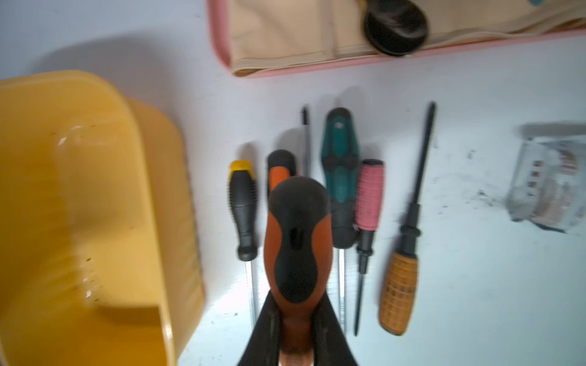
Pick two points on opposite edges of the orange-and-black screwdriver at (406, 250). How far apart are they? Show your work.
Actual size ≈ 18.2 cm
Edges: (390, 332), (435, 108)
Apparent size = sqrt((435 - 390)^2 + (332 - 108)^2) = 228 px
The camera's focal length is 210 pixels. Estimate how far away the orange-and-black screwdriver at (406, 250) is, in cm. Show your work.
Depth = focal length * actual size / apparent size = 210 * 18.2 / 228 = 16.8 cm
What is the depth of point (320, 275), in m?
0.065
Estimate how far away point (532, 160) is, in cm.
16.6
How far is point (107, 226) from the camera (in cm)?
21.7
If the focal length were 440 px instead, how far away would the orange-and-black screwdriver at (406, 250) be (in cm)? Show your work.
Depth = focal length * actual size / apparent size = 440 * 18.2 / 228 = 35.1 cm
